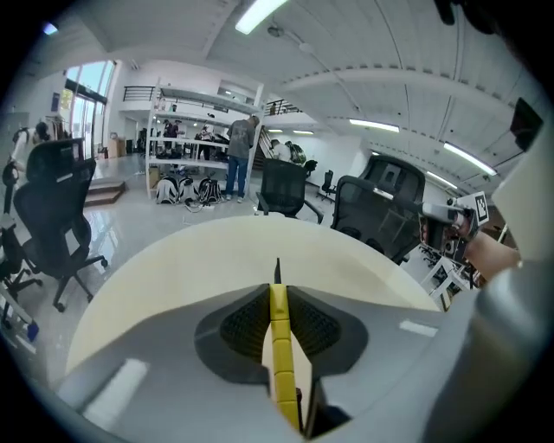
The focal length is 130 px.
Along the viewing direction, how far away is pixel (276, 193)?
Around 1.27 meters.
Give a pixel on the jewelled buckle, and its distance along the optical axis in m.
No jewelled buckle in this image.
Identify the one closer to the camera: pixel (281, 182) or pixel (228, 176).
Pixel (281, 182).
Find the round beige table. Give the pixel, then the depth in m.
(224, 251), 0.32 meters
